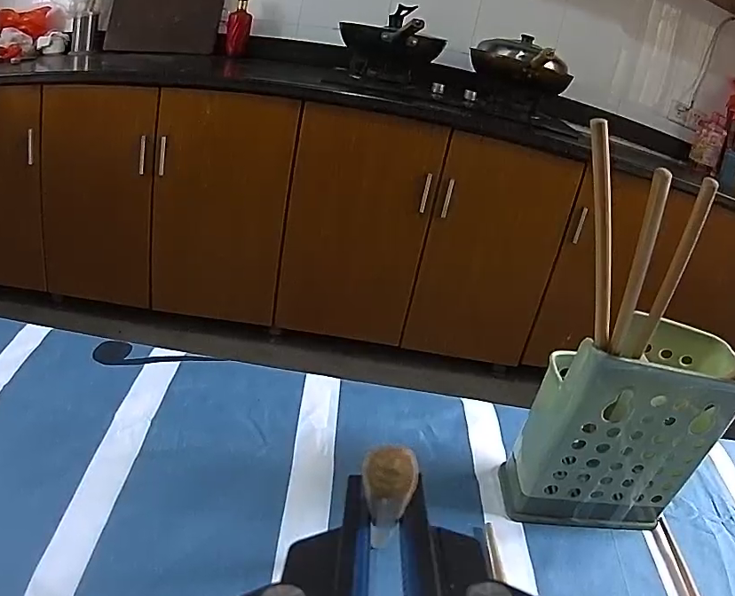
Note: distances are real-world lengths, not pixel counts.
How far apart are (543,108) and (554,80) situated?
0.398 meters

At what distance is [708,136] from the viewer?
68.75 inches

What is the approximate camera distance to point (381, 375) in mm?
1603

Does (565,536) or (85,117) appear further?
(85,117)

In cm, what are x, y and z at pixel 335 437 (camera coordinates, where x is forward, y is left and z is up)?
(39.1, 2.4, -10.2)

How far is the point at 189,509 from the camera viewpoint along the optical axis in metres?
0.303

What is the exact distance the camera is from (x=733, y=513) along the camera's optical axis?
378 mm

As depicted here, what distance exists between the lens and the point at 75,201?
1.425 metres

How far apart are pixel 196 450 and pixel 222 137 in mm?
1168

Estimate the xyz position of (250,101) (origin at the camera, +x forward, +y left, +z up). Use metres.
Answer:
(1.317, 0.298, 0.508)

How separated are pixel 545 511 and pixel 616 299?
1.361 metres

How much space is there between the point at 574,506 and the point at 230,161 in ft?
4.159

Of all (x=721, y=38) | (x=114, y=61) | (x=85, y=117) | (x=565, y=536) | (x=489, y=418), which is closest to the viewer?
(x=565, y=536)

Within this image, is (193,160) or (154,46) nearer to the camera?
(193,160)

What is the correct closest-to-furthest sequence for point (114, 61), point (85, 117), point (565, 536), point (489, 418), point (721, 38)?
1. point (565, 536)
2. point (489, 418)
3. point (85, 117)
4. point (114, 61)
5. point (721, 38)

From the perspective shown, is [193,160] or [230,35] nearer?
[193,160]

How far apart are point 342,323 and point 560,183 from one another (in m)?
0.744

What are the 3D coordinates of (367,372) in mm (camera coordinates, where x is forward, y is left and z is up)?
(1601, -1, -218)

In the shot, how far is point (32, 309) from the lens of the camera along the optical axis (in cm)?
155.6

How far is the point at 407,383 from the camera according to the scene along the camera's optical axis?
1.584m

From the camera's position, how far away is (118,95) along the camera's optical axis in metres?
1.293

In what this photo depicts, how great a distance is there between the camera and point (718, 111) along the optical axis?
5.883 feet

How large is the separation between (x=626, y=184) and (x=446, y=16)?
0.866 metres
